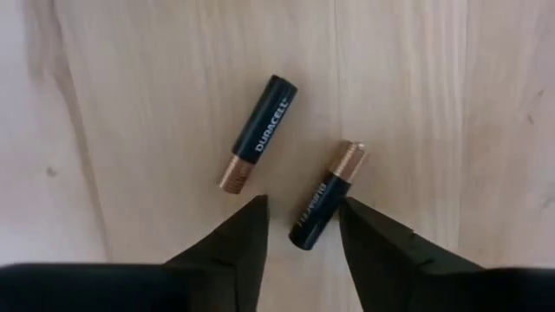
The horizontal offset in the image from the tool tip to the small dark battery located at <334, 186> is 0.4 inches right.
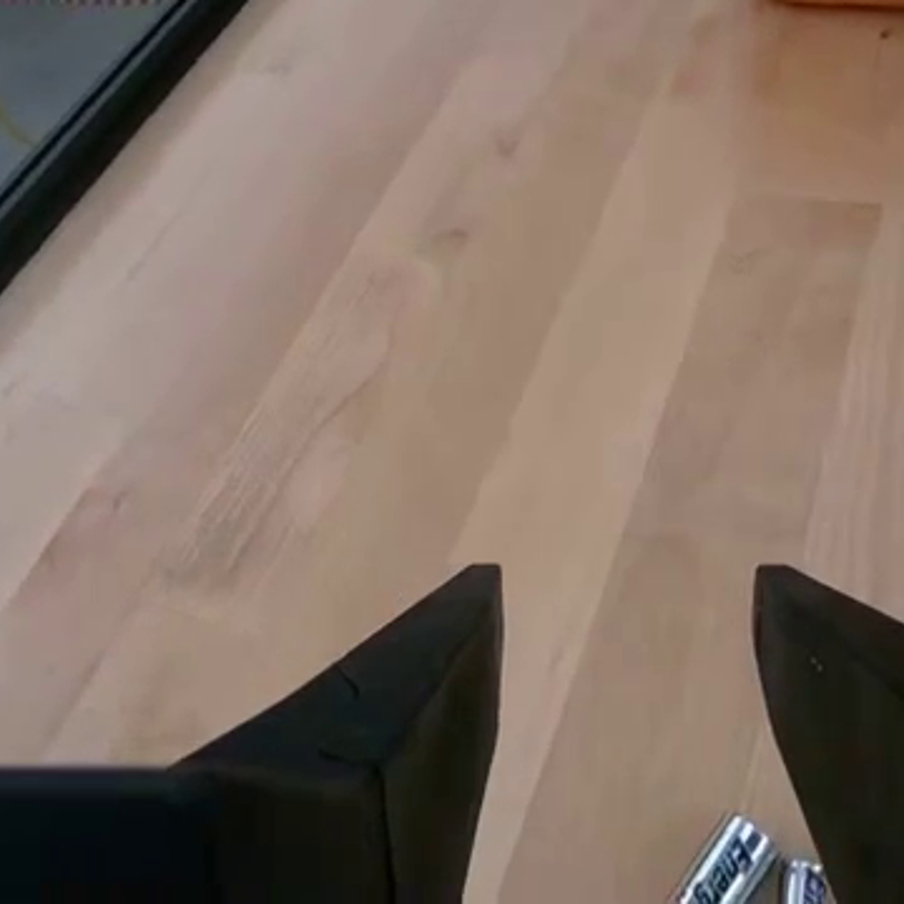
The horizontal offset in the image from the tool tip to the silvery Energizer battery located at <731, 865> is 1.0 inches right.
